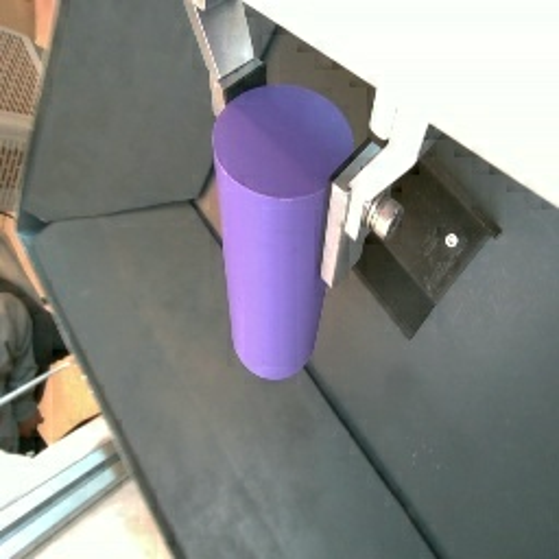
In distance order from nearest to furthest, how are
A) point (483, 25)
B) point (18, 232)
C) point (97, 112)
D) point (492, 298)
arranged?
point (483, 25) → point (492, 298) → point (97, 112) → point (18, 232)

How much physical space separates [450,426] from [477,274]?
0.398 ft

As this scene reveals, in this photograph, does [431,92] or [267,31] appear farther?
[267,31]

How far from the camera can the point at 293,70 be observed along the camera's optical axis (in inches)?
15.51

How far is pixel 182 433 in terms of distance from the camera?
15.47 inches

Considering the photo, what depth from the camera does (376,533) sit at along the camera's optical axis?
1.199 feet

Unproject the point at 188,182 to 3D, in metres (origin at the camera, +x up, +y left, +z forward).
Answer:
(0.101, 0.117, 0.472)

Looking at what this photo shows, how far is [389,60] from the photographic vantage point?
0.07 m

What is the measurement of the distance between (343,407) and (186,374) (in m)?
0.19

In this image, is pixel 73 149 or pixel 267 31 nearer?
pixel 267 31

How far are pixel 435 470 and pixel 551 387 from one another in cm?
12.5

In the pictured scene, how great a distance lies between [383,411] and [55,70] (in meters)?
0.48

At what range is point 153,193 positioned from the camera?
47.5 cm

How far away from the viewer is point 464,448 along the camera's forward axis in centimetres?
34.4

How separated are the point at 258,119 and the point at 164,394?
344 mm

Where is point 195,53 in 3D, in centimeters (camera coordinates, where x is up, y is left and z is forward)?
(20.0, 9.2, 39.9)

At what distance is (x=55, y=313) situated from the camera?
0.44 metres

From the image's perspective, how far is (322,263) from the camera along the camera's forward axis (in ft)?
0.42

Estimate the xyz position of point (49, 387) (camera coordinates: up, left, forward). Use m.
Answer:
(-0.296, 0.817, 1.231)

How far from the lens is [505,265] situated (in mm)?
310

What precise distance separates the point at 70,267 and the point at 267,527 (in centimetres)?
35.2

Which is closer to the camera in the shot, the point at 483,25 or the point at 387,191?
the point at 483,25

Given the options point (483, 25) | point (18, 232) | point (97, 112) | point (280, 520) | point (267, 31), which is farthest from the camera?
point (18, 232)
